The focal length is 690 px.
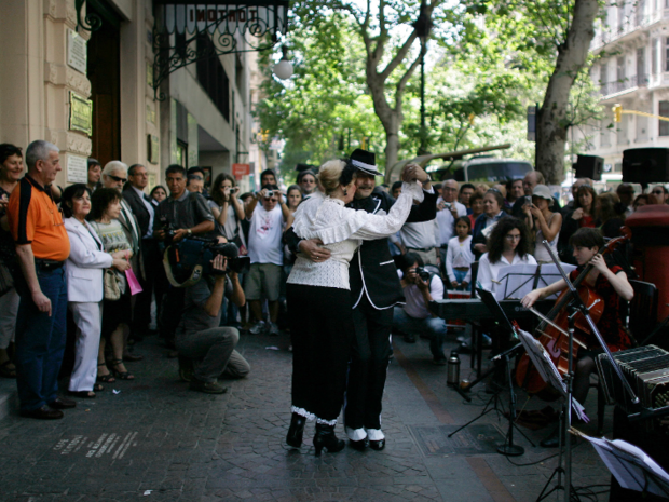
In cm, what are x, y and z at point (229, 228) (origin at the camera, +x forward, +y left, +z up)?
(924, 140, 30)

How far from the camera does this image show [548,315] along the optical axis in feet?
17.1

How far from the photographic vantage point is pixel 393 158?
21246mm

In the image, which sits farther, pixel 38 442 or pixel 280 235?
pixel 280 235

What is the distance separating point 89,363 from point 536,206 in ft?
17.9

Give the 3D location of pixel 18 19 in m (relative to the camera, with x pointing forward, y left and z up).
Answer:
(7.04, 3.20, 2.34)

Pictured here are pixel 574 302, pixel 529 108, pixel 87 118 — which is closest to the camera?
pixel 574 302

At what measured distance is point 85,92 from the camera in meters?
8.29

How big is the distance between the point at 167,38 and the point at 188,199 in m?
6.27

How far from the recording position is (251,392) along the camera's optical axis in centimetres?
644

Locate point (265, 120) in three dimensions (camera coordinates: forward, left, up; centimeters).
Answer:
(3387, 335, 640)

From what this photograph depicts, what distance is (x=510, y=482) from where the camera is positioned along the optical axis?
438 cm

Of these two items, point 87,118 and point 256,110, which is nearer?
point 87,118

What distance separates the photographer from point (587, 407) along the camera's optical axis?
601cm

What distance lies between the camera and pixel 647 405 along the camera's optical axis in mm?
3291

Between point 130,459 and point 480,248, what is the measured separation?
4.94 metres

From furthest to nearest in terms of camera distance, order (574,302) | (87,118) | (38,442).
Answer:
(87,118), (38,442), (574,302)

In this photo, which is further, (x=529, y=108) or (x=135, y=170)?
(x=529, y=108)

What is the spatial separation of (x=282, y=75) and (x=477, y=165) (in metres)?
10.7

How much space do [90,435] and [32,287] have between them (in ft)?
3.89

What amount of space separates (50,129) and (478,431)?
5402mm

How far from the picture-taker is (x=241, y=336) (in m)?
9.02

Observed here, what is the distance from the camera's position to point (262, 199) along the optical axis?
948 cm
